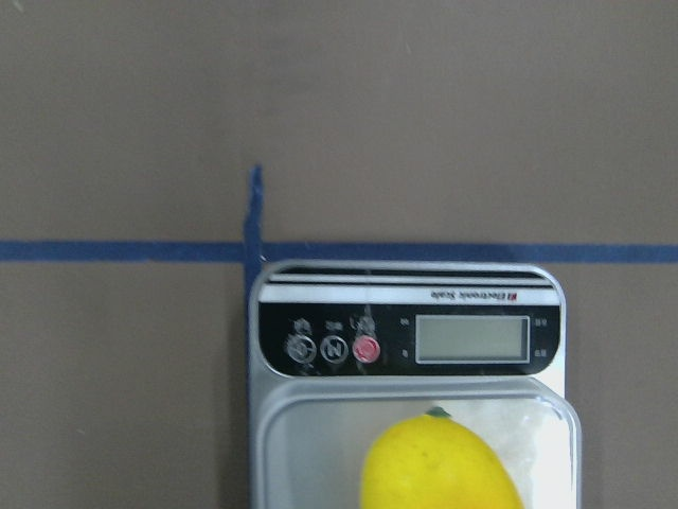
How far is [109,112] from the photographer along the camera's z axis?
0.269 meters

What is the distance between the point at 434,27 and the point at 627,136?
128 millimetres

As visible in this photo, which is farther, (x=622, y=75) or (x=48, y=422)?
(x=622, y=75)

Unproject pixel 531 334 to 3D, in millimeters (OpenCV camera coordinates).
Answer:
(77, 42, 272)

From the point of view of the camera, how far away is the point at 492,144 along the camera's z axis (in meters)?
0.291

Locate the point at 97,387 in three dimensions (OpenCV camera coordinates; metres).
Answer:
(-0.148, 0.069, 0.265)

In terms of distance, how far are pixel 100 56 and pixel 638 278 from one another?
31.9 centimetres

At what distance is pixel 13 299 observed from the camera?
0.261 m

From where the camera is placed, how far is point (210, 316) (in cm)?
27.2

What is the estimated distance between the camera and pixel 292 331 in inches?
10.18

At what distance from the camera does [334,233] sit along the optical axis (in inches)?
11.05

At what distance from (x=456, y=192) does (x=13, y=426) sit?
26.0 centimetres

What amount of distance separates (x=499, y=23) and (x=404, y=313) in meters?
0.173

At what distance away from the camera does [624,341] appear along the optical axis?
29.9cm

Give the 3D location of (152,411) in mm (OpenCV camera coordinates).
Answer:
(-121, 82, 268)

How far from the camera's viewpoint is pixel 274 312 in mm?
258

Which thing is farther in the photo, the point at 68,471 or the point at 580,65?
the point at 580,65

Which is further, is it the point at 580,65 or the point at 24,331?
the point at 580,65

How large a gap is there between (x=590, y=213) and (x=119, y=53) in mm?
271

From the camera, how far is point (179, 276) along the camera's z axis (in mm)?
271

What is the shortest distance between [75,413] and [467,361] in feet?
0.666
